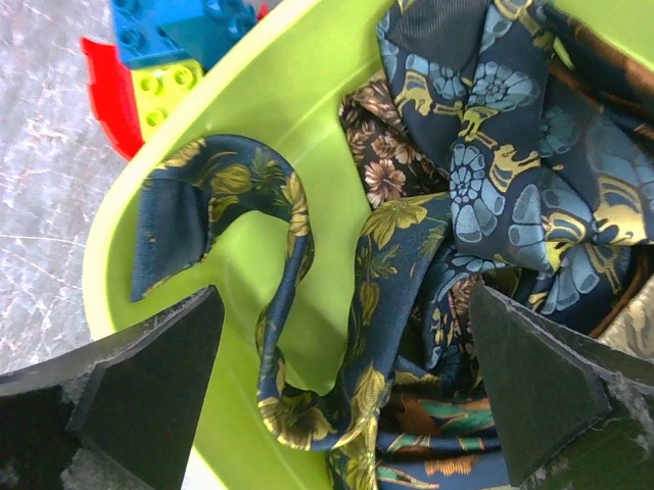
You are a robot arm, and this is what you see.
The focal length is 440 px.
Please verify whether the lens is less than 8.3 centimetres from the spot at pixel (434, 285). True or false?

False

Judge whether the spot at pixel (174, 271) lies more than 30 centimetres away from the camera. True or false?

False

How far is the spot at pixel (434, 285) to the spot at pixel (99, 147)?

About 20.0 centimetres

Using depth, how far is the spot at pixel (174, 271) from the spot at pixel (571, 35)?

About 20.0 centimetres

